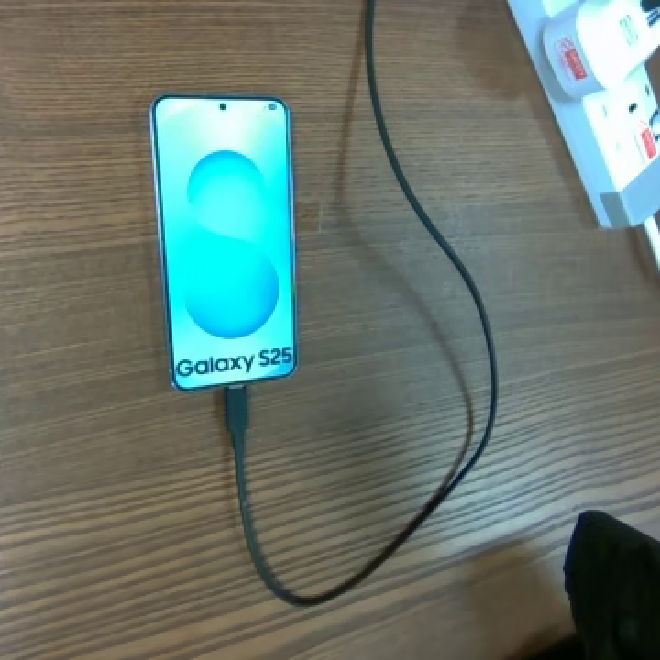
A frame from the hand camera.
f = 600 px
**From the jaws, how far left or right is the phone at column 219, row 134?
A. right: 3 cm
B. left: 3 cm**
B

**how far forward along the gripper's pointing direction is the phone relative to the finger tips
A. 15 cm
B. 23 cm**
B

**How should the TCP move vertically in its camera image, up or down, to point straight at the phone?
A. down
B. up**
B

